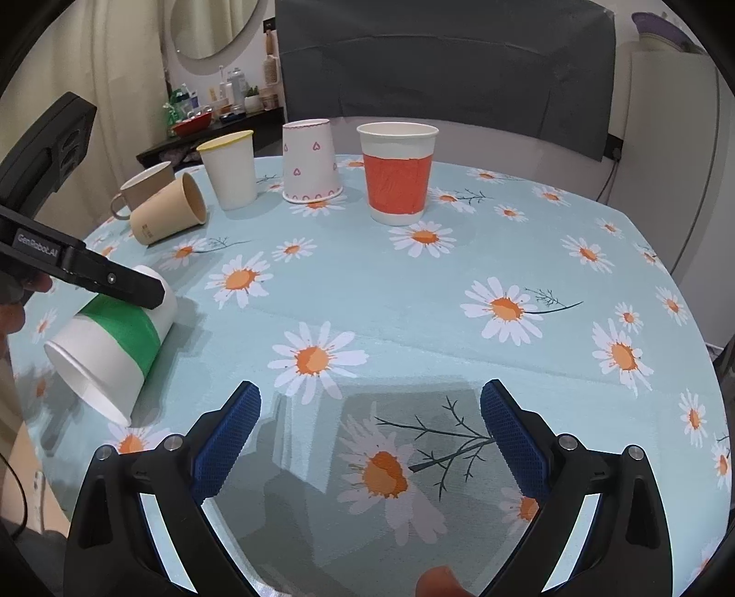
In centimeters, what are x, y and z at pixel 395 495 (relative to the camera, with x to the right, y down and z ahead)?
(1.3, 8.4, 10.4)

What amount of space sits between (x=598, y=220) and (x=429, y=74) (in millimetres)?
710

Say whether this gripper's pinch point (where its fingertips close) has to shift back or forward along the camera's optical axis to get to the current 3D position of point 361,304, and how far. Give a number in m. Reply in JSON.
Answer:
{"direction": "forward", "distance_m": 0.058}

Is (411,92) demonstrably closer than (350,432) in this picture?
No

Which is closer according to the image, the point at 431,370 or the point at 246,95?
the point at 431,370

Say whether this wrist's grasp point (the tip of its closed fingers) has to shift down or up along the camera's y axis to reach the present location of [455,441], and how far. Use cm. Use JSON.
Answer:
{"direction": "down", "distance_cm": 2.9}

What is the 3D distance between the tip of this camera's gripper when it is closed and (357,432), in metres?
0.026

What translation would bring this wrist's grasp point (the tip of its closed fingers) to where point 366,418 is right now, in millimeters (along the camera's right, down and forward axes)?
(-1, 19, 2)

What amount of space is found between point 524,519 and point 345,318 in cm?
15.5

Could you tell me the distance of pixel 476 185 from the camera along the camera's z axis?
0.342 metres

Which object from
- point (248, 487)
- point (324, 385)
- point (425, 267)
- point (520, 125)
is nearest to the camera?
point (248, 487)

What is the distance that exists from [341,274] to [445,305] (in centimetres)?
7.9

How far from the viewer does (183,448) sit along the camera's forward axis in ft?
0.204

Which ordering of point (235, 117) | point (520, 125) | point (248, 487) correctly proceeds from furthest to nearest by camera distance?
point (235, 117)
point (520, 125)
point (248, 487)

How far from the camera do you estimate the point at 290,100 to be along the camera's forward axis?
33.31 inches

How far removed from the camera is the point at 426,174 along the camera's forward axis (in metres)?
0.229

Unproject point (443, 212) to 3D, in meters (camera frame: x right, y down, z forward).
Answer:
(0.081, -0.098, 0.278)

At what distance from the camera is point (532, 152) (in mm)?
712

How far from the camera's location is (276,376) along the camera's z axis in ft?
0.491

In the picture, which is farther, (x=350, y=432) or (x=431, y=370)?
(x=431, y=370)

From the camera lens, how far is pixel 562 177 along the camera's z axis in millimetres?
720

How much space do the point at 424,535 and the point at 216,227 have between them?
0.333 meters

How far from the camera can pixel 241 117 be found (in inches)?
30.46

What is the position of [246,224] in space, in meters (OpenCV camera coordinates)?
(-0.129, -0.087, 0.278)

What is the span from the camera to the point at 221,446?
74 mm

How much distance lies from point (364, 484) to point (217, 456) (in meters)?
0.067

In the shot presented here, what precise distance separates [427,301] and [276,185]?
291mm
